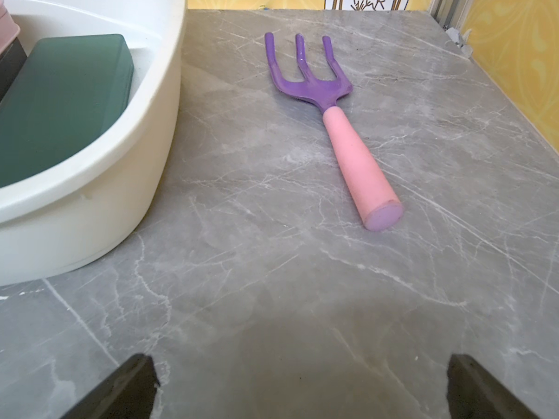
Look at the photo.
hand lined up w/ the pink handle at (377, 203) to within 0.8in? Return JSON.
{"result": false}

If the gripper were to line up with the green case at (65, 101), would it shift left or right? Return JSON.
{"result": "left"}

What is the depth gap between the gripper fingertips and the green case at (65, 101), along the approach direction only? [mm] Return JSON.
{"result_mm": 156}

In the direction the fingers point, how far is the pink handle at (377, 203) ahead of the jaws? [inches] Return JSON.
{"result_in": 4.2}

